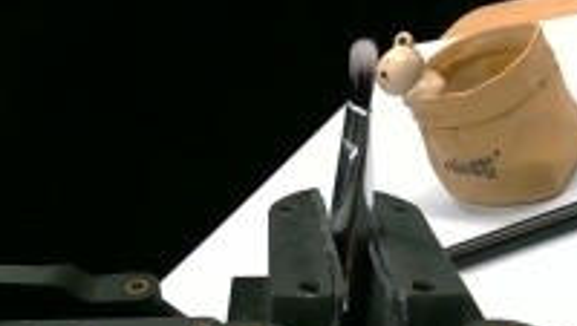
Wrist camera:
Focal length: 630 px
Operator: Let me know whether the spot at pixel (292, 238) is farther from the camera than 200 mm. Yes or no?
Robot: no
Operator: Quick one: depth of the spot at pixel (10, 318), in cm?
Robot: about 13.0 cm
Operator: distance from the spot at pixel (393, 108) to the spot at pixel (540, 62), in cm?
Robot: about 24.2 cm
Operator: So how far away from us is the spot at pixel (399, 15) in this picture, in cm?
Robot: about 142.5 cm
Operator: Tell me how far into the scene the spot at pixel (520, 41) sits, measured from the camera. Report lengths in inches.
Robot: about 13.4 in
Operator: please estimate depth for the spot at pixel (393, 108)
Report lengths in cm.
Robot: about 54.9 cm
